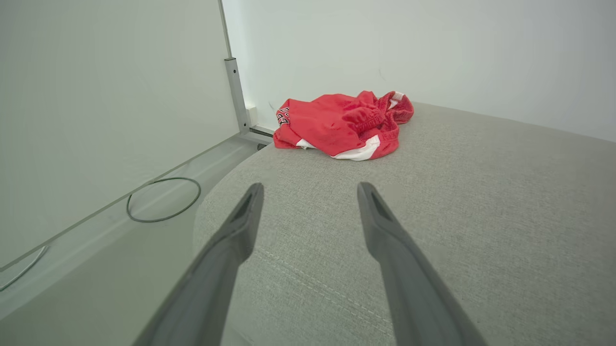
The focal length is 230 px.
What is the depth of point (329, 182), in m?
0.290
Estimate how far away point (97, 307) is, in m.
0.479
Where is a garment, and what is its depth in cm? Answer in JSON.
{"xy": [341, 124], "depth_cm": 30.7}
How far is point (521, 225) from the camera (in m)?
0.220
